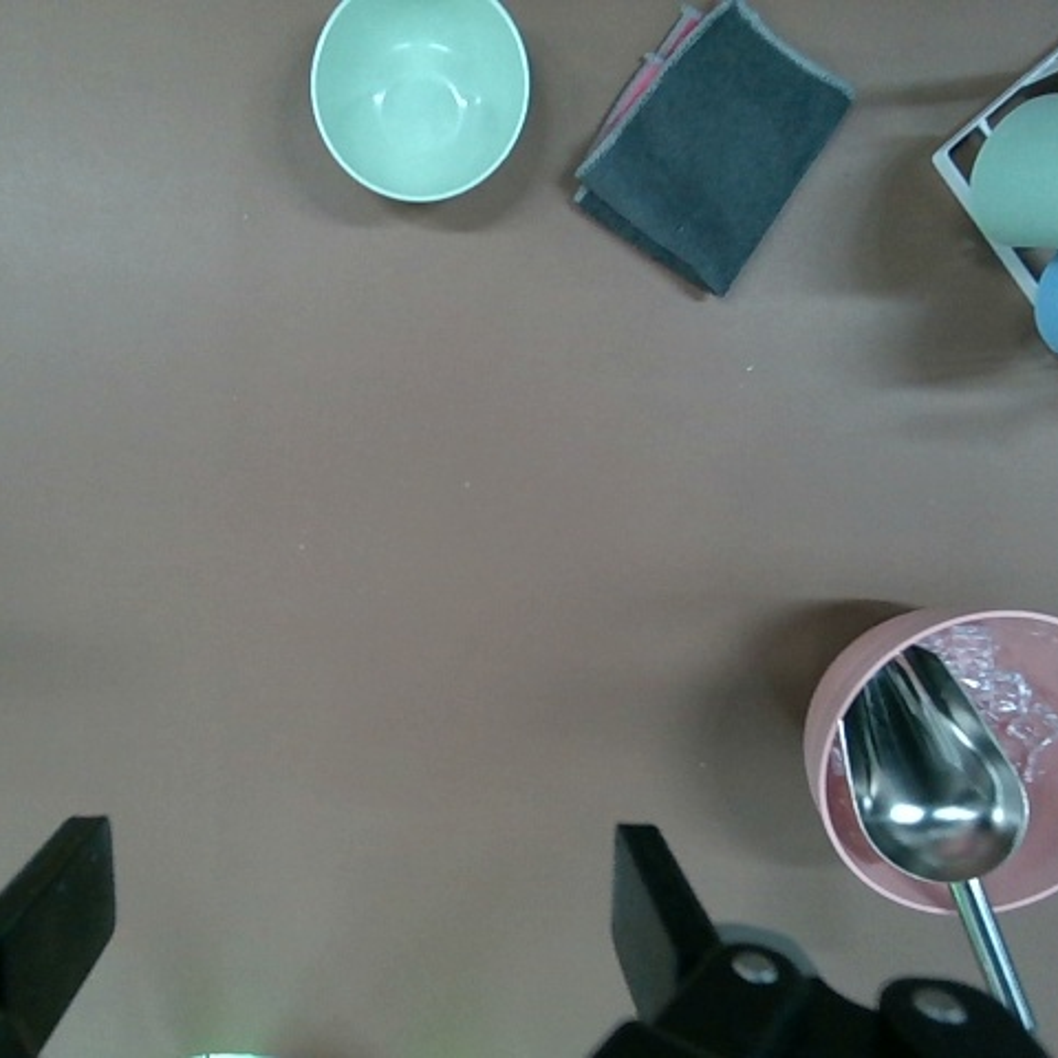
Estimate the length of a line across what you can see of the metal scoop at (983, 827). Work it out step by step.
Real size ≈ 7.9 cm
Endpoints: (913, 875), (1025, 800)
Size in the image = √((1025 − 913)² + (875 − 800)²) = 135 px
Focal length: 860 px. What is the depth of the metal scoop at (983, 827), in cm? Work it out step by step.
Depth = focal length × real size / size in the image = 860 × 7.9 / 135 = 50.3 cm
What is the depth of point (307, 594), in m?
0.573
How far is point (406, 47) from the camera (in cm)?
48.7
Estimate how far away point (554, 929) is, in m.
0.621
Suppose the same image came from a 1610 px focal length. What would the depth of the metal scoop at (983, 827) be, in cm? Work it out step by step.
Depth = focal length × real size / size in the image = 1610 × 7.9 / 135 = 94.2 cm
